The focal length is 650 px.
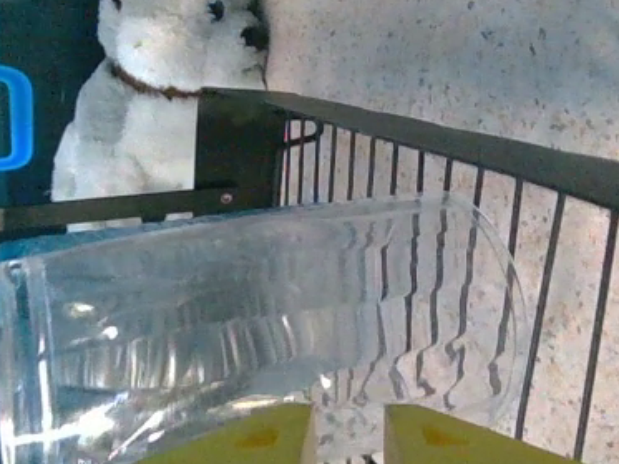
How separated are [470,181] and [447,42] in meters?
0.058

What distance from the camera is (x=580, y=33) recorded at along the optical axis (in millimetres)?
195

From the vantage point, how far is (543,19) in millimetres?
208

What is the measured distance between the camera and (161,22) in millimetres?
394

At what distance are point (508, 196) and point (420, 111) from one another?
0.212 feet

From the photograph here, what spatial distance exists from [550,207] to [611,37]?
58 millimetres

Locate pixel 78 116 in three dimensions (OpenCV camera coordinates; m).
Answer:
(-0.165, -0.083, 0.468)

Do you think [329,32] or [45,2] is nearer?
[329,32]

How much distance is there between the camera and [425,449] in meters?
0.076

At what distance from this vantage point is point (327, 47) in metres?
0.353

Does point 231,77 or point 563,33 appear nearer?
point 563,33

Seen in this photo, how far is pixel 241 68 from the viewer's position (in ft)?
1.392

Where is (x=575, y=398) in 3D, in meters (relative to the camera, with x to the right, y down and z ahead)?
(0.086, 0.054, 0.209)

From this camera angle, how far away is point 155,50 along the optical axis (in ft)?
1.317

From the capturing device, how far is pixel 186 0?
393mm

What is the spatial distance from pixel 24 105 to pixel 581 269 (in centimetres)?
49.0

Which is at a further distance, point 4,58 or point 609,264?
point 4,58
